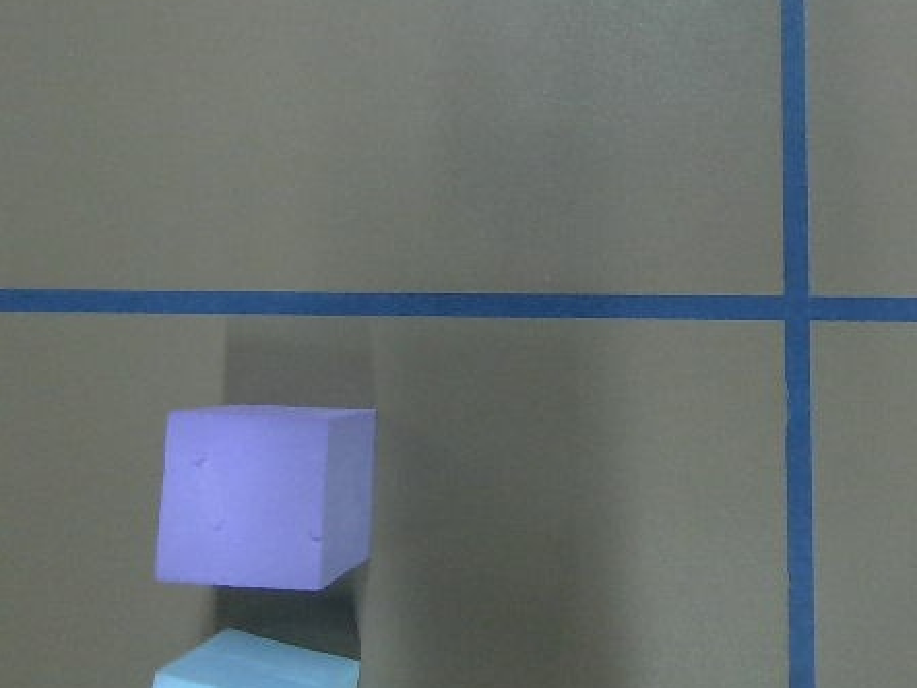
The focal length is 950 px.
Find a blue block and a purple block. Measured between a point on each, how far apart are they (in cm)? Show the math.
Blue block: pixel (244, 682), depth ≈ 34.5 cm
Purple block: pixel (267, 484), depth ≈ 34.0 cm
Gap across the image ≈ 7.4 cm
Depth gap = 34.5 − 34.0 = 0.5 cm
Distance = √(gap across the image² + depth gap²) = √(7.4² + 0.5²) = 7.4 cm
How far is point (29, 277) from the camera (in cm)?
42.2
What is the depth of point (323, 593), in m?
0.392
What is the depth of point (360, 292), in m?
0.407
